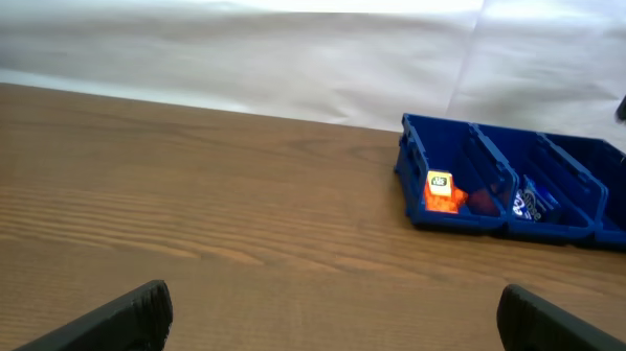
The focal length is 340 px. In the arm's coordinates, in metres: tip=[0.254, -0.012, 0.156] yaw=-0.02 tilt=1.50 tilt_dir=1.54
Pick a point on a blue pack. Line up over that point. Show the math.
Blue pack: pixel (542, 208)
Going straight down, the gripper lands: below the picture
Gap right in the picture ≈ 0.262 m
Gap up in the picture ≈ 0.285 m
Picture right, in the arm's axes = (cos(yaw), sin(yaw)) = (cos(-0.02), sin(-0.02)) = (1.000, -0.020)
Picture up, in the arm's axes = (-sin(yaw), cos(yaw)) = (0.020, 1.000)
Move = gap right * picture right + gap up * picture up = 0.262 * (1.000, -0.020) + 0.285 * (0.020, 1.000) = (0.268, 0.280) m
Target = tip + move = (0.254, -0.012) + (0.268, 0.280) = (0.522, 0.268) m
Distance to move = sqrt(0.268^2 + 0.280^2) = 0.388 m
Lined up to begin with (within 0.02 m)? 0.388 >= 0.02, so no
